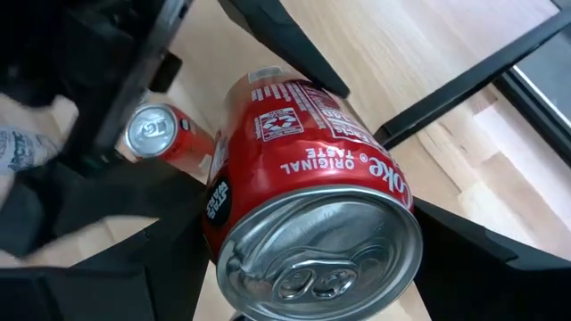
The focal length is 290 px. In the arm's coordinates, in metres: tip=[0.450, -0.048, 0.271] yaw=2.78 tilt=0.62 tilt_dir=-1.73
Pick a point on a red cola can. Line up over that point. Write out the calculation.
Red cola can: at (312, 230)
Going straight down, the gripper lands at: (312, 207)
Offset right in the picture ≈ 0.001 m
Offset up in the picture ≈ -0.009 m
Picture right, in the arm's axes = (cos(yaw), sin(yaw)) = (cos(2.78), sin(2.78)) = (-0.935, 0.354)
Picture up, in the arm's axes = (-sin(yaw), cos(yaw)) = (-0.354, -0.935)
Move = offset right × picture right + offset up × picture up = 0.001 × (-0.935, 0.354) + (-0.009) × (-0.354, -0.935) = (0.002, 0.009) m
New position = tip + move = (0.450, -0.048) + (0.002, 0.009) = (0.452, -0.039) m
Distance to move = √(0.002² + 0.009²) = 0.009 m
Lined up before moving (within 0.02 m)? 0.009 < 0.02, so yes
